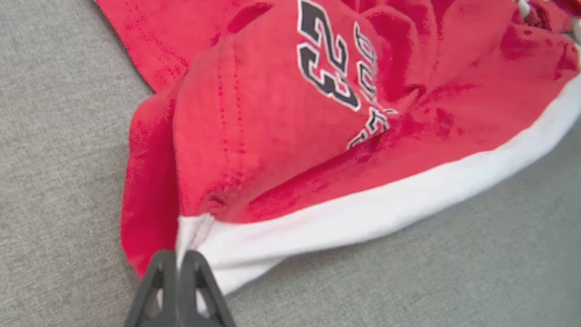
Which is further off, the spot at pixel 115,214 or the spot at pixel 427,281?
spot at pixel 427,281
Which is further off, the spot at pixel 398,126 or the spot at pixel 321,70?
spot at pixel 398,126
Which is further off, the spot at pixel 83,65 or the spot at pixel 185,39?
spot at pixel 185,39
What is the distance between the camera and the spot at pixel 23,52 (centimetres)? Leave out the unit.
17.8
